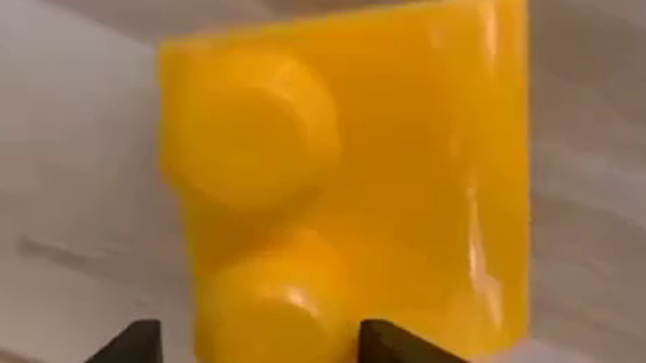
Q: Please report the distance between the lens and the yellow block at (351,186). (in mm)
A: roughly 113 millimeters
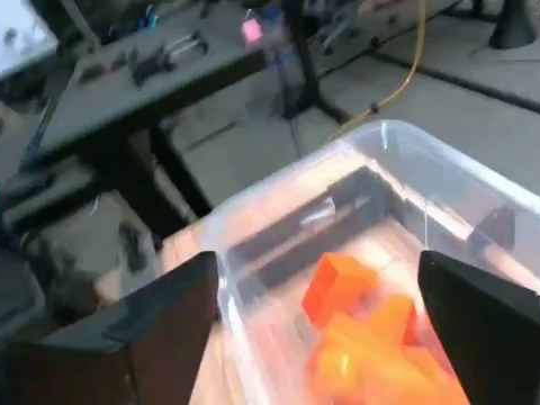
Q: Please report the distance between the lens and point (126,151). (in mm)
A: roughly 692 millimeters
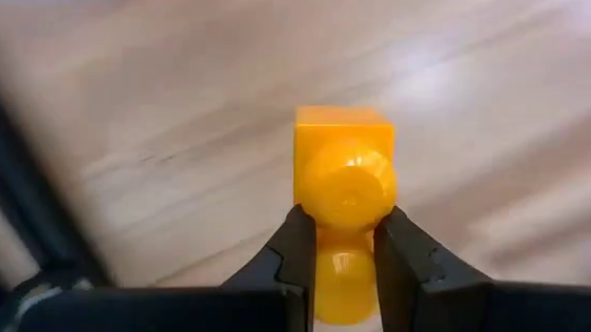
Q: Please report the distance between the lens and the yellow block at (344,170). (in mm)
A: roughly 86 millimeters
